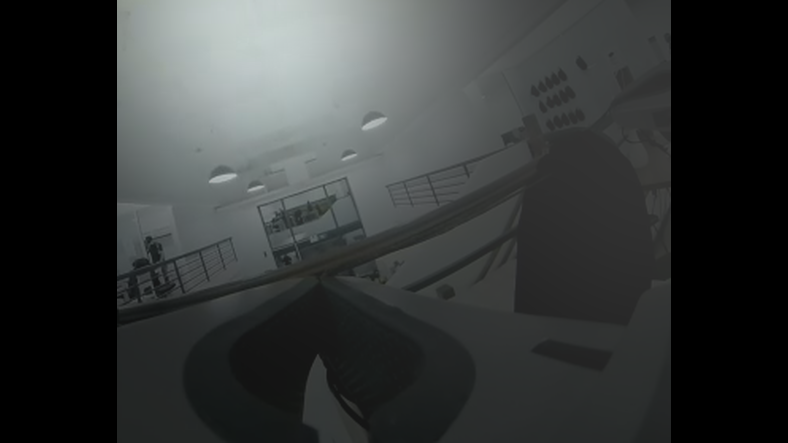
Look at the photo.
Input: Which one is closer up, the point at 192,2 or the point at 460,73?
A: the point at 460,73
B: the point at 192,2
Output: B
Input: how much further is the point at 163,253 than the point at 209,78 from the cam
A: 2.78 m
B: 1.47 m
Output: B
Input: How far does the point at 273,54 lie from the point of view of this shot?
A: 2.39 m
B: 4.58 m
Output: A
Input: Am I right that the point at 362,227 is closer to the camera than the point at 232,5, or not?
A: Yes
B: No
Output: B
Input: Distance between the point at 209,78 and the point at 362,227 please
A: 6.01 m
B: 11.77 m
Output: A
